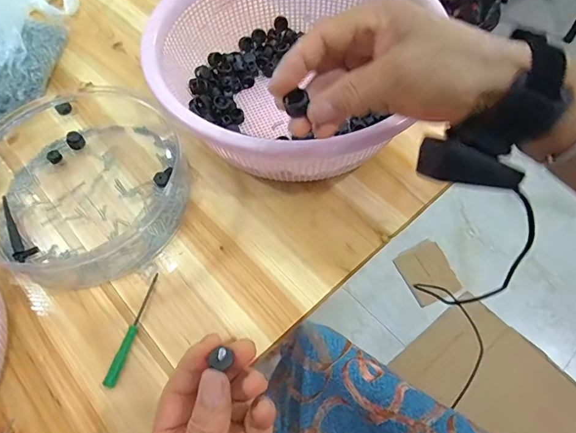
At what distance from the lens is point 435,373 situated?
925 mm

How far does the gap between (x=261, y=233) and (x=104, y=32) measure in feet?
1.256

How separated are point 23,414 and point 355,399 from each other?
40.3 centimetres

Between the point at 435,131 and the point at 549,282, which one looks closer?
the point at 435,131

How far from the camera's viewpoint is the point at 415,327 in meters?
1.113

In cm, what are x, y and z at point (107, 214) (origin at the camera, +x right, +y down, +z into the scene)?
(-17.8, -0.1, 40.0)

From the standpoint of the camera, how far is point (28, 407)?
31.9 cm

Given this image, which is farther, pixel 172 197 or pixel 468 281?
pixel 468 281

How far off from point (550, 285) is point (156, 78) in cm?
122.8

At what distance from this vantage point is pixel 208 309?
1.159ft

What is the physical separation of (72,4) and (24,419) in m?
0.506

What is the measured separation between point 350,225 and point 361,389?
295 mm

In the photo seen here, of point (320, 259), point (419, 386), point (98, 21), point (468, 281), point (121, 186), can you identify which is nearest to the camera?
point (320, 259)

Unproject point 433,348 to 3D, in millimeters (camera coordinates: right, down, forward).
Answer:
(340, 307, 935)

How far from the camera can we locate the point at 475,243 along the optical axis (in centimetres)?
126.1

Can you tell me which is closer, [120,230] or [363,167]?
[120,230]

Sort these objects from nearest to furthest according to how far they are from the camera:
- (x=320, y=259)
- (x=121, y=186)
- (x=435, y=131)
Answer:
(x=435, y=131) → (x=320, y=259) → (x=121, y=186)

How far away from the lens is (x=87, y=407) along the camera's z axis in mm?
319

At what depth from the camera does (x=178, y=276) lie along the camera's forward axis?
36.9 centimetres

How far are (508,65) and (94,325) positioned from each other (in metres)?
0.365

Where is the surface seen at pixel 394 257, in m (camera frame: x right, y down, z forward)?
(0.337, 0.129, 1.279)

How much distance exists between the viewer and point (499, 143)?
0.275 meters

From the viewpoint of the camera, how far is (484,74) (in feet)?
0.759
